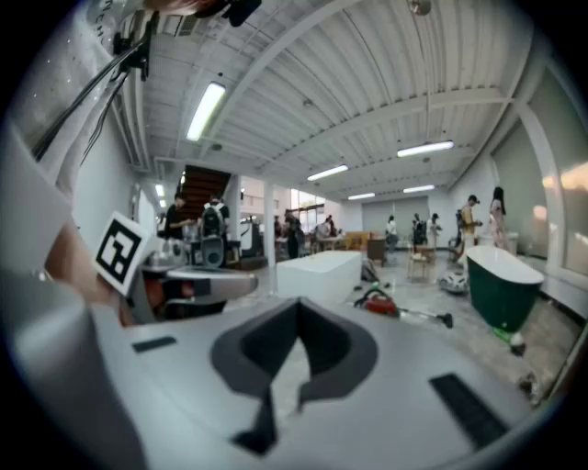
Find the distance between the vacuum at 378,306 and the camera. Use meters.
Roughly 0.85 meters.
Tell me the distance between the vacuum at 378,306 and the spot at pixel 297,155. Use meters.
It's about 3.10 meters.
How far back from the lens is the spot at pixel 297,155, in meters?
Looks like 2.89 meters.
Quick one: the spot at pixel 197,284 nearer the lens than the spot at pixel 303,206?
yes
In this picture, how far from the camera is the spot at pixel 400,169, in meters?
That's 3.61 meters.
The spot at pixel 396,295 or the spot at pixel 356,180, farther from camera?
That would be the spot at pixel 356,180.
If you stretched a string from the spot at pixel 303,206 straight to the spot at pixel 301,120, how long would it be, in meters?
They're about 4.26 meters apart.
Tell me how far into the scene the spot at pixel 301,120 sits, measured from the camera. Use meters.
2.09 meters, roughly.
